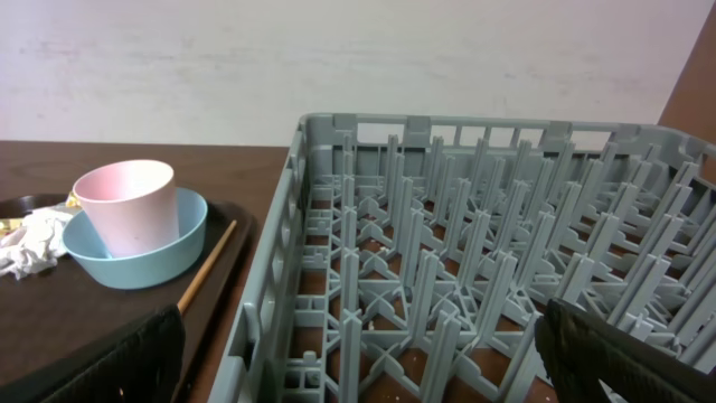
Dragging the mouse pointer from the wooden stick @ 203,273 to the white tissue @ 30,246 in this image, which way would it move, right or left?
left

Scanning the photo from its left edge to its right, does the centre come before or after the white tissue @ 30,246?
after

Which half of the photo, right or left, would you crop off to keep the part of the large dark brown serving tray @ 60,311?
right

